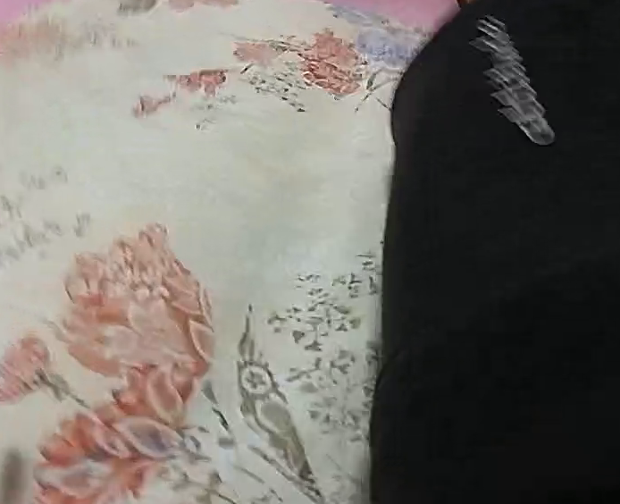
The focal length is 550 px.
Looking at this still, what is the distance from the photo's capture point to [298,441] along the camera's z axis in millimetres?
148

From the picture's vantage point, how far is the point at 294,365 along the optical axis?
0.17m

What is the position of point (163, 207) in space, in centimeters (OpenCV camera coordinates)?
(-6.0, -1.8, 22.1)

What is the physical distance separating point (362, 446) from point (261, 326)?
5.3 cm

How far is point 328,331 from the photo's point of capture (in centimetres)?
18.3

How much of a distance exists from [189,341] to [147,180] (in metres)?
0.10

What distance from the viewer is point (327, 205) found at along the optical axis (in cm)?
24.3

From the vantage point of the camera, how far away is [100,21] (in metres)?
0.39

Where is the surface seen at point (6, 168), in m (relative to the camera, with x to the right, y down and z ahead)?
(-0.138, -0.039, 0.224)

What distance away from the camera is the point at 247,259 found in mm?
204

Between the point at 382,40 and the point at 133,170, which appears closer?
the point at 133,170

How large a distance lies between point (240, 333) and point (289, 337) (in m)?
0.02

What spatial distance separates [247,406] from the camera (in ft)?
0.51

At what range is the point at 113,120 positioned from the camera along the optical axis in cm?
27.4

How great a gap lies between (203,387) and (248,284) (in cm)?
4.9

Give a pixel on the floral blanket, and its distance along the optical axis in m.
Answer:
(77, 219), 0.205 m

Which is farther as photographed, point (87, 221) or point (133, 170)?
point (133, 170)

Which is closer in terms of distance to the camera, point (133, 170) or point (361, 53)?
point (133, 170)
